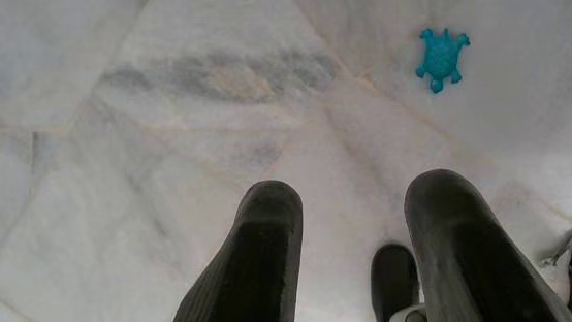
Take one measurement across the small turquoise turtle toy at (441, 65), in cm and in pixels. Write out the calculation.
Actual span ≈ 8.9 cm
Opposite edges: (439, 90), (446, 29)
Apparent span = √((446 − 439)² + (90 − 29)²) = 61 px
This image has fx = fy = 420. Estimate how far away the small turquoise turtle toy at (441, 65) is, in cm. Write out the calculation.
Distance from the camera = focal length × actual span / apparent span = 420 × 8.9 / 61 = 61.3 cm
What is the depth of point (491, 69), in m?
0.610
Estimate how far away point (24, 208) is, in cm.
69.1
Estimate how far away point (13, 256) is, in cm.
69.5
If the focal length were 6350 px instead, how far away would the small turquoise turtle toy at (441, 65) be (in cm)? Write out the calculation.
Distance from the camera = focal length × actual span / apparent span = 6350 × 8.9 / 61 = 926.5 cm
